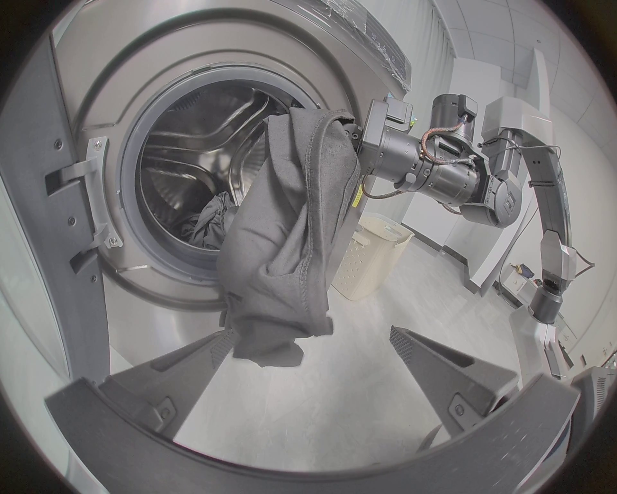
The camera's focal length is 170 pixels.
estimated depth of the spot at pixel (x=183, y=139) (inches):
12
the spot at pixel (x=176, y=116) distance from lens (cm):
27
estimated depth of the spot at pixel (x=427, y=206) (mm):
2013
